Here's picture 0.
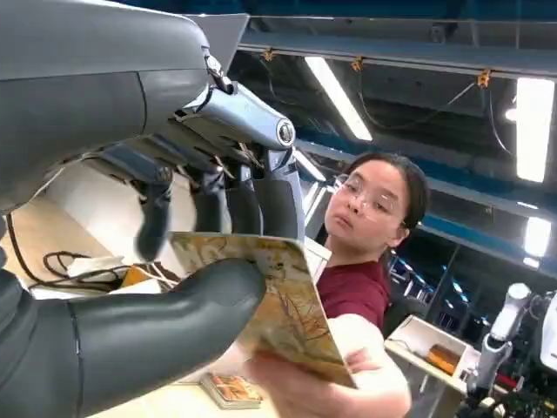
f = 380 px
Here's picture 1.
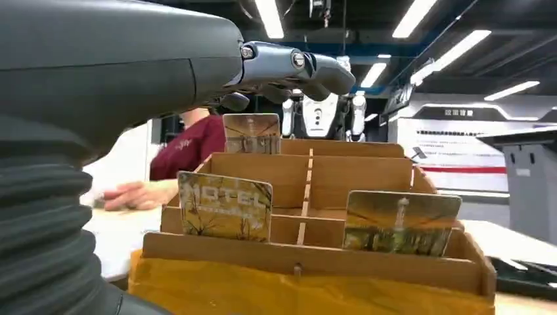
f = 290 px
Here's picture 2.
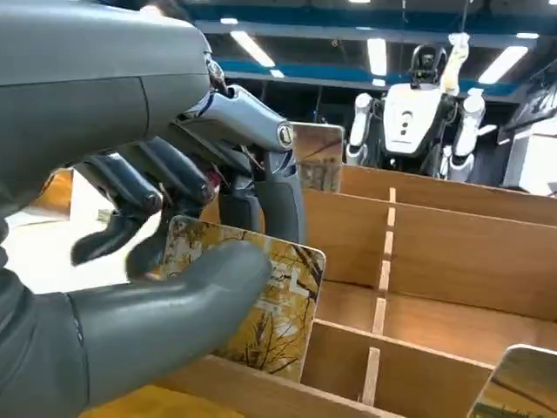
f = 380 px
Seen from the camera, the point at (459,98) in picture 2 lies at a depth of 2.02 meters.
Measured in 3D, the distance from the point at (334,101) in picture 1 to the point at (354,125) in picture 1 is 0.24 meters.
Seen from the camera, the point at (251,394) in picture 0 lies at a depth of 0.53 meters.
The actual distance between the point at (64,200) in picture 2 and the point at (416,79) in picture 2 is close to 2.06 meters.
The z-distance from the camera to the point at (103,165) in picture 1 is 0.58 meters.
